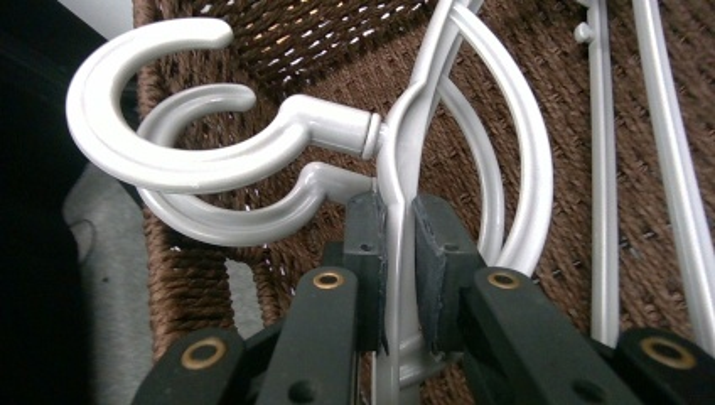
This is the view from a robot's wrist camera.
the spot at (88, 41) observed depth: 100 cm.
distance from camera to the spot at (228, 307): 12 cm.
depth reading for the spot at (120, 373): 104 cm.
